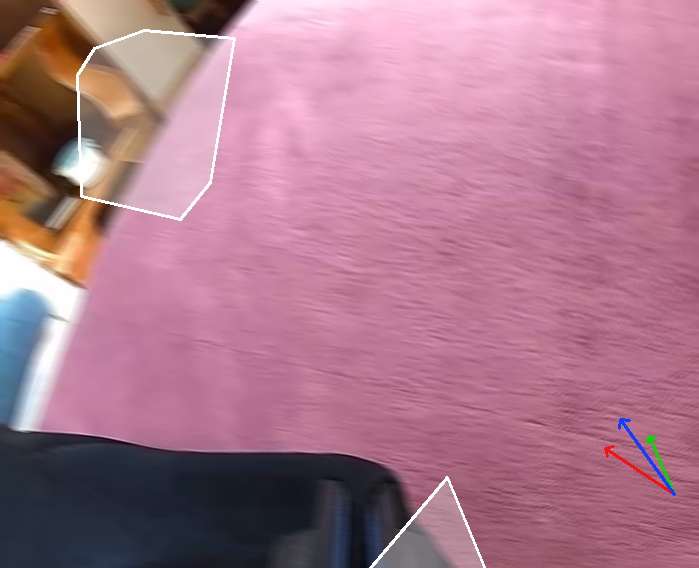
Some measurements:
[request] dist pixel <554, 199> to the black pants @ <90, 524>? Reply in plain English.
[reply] Just about 21.6 cm.
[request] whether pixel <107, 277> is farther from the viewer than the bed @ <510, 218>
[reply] yes
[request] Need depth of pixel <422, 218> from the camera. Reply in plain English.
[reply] It's roughly 17.4 cm from the lens.
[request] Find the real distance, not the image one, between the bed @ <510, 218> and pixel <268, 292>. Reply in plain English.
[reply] Roughly 9.5 cm.
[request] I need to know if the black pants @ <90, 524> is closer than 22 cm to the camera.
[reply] yes
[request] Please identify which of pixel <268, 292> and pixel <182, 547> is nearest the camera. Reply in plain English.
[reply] The closer one is pixel <182, 547>.
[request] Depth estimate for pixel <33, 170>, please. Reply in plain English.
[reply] Pixel <33, 170> sits about 112.9 cm away.
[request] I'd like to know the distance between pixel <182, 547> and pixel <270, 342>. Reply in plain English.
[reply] 8.0 cm
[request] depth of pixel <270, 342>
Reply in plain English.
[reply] It's 17.1 cm away.
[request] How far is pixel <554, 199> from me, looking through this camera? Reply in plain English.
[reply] Close to 15.7 cm.
